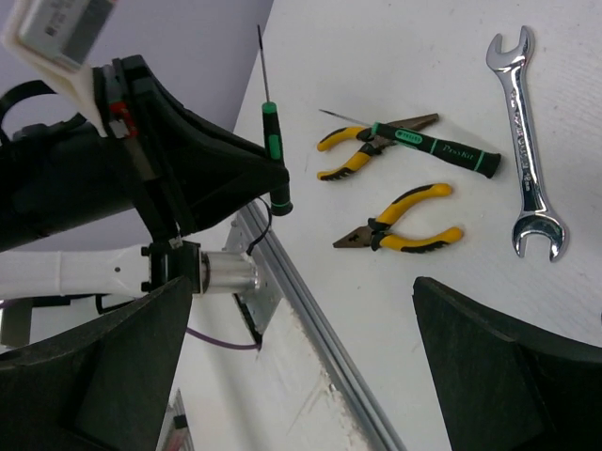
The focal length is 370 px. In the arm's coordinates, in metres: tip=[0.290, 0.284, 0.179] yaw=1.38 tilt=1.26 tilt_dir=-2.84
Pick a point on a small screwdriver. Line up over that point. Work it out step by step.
Small screwdriver: at (280, 207)
Spot straight below the gripper: (527, 283)
Offset right in the picture ≈ -0.121 m
Offset up in the picture ≈ 0.061 m
Picture right, in the arm's axes = (cos(yaw), sin(yaw)) = (cos(1.38), sin(1.38)) = (0.190, 0.982)
Picture up, in the arm's axes = (-sin(yaw), cos(yaw)) = (-0.982, 0.190)
Move = offset right × picture right + offset up × picture up = -0.121 × (0.190, 0.982) + 0.061 × (-0.982, 0.190) = (-0.083, -0.107) m
New position = tip + move = (0.290, 0.284) + (-0.083, -0.107) = (0.207, 0.177) m
Length of the move = √((-0.083)² + (-0.107)²) = 0.135 m
Already lined up (within 0.02 m)? 0.135 ≥ 0.02, so no
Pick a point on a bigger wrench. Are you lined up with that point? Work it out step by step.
Bigger wrench: at (538, 218)
Spot straight below the gripper: (527, 283)
Offset right in the picture ≈ 0.014 m
Offset up in the picture ≈ 0.043 m
Picture right, in the arm's axes = (cos(yaw), sin(yaw)) = (cos(1.38), sin(1.38)) = (0.190, 0.982)
Picture up, in the arm's axes = (-sin(yaw), cos(yaw)) = (-0.982, 0.190)
Move = offset right × picture right + offset up × picture up = 0.014 × (0.190, 0.982) + 0.043 × (-0.982, 0.190) = (-0.040, 0.022) m
New position = tip + move = (0.290, 0.284) + (-0.040, 0.022) = (0.250, 0.306) m
Length of the move = √((-0.040)² + 0.022²) = 0.046 m
Lined up (within 0.02 m)? 0.046 ≥ 0.02, so no
